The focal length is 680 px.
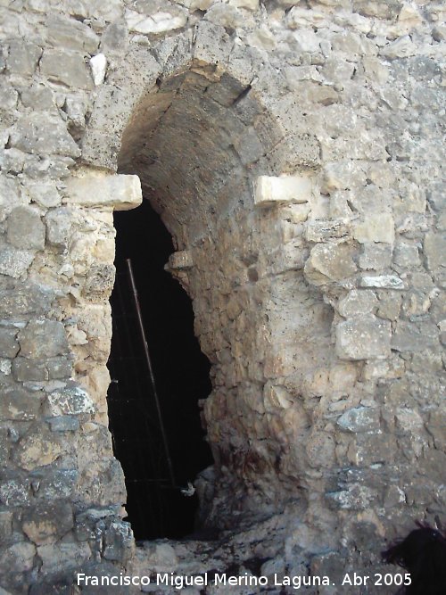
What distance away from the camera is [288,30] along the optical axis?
3787 millimetres

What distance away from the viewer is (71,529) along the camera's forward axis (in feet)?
9.44

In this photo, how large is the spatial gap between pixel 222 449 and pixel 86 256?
1.75 meters

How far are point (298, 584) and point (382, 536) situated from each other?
0.46m

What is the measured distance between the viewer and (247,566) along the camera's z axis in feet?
11.2

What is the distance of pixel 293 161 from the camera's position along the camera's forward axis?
3.61m

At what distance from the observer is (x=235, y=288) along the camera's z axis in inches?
163

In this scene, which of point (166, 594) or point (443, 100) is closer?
point (166, 594)

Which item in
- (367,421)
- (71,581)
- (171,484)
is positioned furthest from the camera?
(171,484)

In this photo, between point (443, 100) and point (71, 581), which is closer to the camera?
point (71, 581)

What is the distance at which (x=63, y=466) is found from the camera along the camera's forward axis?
2.91 metres

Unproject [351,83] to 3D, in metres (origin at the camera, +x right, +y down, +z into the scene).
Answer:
(0.71, -1.19, 3.79)

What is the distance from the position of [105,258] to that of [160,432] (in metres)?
2.26

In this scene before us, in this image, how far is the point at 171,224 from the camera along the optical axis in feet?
16.2

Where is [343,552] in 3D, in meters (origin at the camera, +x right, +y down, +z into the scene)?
(0.57, 1.21, 3.24)

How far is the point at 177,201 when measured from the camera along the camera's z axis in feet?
15.4

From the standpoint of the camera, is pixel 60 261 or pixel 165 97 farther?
pixel 165 97

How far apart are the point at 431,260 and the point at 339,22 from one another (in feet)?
4.75

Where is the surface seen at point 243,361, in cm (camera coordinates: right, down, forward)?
(12, 38, 407)

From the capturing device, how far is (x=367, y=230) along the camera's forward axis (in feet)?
11.8

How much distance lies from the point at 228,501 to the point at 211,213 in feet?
5.90

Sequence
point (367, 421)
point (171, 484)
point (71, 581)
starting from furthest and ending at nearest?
point (171, 484), point (367, 421), point (71, 581)

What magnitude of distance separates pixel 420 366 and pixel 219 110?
1771 mm
